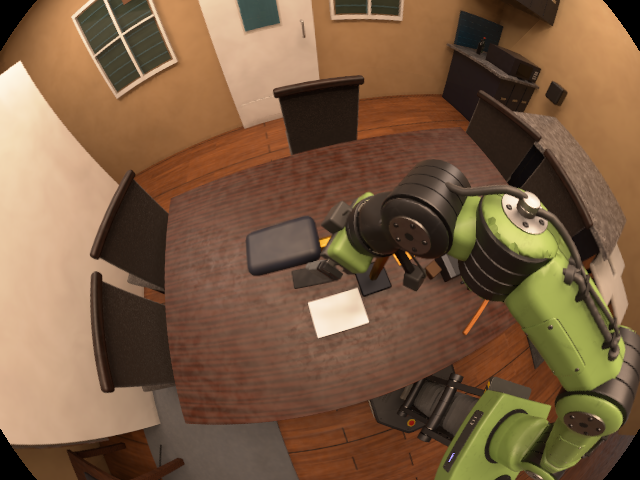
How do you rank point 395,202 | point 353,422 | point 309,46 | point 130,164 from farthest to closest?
point 130,164
point 309,46
point 353,422
point 395,202

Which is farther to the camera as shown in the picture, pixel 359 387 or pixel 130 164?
pixel 130 164

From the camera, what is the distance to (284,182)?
0.984 meters

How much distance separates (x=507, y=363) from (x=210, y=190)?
231.9cm

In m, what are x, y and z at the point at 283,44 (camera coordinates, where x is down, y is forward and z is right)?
(-1.960, 1.619, -0.366)

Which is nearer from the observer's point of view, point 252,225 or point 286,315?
point 286,315

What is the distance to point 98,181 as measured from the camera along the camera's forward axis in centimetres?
119.6

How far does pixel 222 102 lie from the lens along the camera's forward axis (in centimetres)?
207.1

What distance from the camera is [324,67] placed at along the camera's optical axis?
2.032 meters

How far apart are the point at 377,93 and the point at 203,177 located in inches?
95.72

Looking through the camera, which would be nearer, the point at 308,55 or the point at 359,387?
the point at 359,387

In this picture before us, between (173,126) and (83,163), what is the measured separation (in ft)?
4.312

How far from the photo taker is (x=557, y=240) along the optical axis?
8.6cm

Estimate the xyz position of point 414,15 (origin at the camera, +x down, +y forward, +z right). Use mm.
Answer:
(-2588, 1470, 1089)

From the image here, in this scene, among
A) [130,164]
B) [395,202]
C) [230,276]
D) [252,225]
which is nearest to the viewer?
[395,202]

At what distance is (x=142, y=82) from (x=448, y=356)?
10.587ft

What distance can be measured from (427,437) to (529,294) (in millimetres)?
742

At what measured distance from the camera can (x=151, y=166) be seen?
2.380 meters

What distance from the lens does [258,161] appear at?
2.118m

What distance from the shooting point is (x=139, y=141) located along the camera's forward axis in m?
1.996

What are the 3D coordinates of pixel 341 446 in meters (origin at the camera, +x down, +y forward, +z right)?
(1.350, 1.017, 0.141)

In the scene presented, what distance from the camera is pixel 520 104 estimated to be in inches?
69.39

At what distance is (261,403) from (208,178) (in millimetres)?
2153
